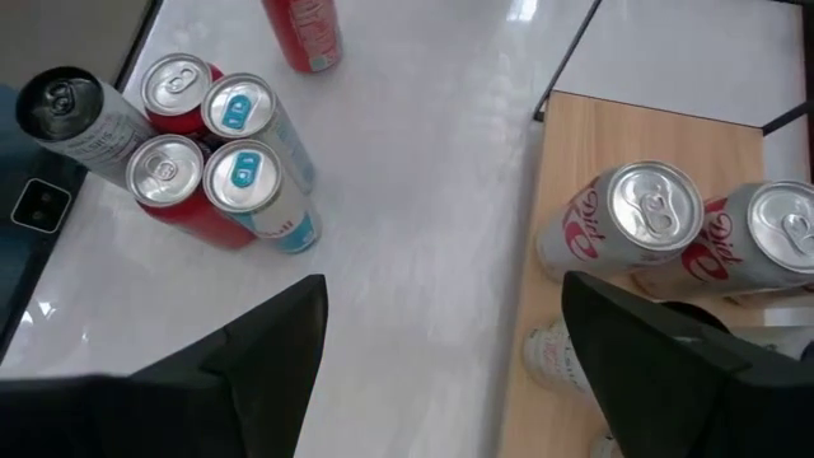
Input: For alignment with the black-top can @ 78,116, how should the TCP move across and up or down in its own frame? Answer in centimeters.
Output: Left: 21.9 centimeters, up: 3.1 centimeters
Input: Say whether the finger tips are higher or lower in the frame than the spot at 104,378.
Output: Higher
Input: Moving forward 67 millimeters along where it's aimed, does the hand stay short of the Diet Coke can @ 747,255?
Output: Yes
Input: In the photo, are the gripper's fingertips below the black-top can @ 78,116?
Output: Yes
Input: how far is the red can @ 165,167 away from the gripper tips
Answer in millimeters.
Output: 257 millimeters
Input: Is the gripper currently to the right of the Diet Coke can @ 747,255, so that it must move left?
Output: No
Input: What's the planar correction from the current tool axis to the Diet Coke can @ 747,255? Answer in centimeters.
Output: Right: 18.6 centimeters, down: 4.0 centimeters
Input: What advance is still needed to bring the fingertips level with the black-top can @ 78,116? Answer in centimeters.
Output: 17.4 centimeters
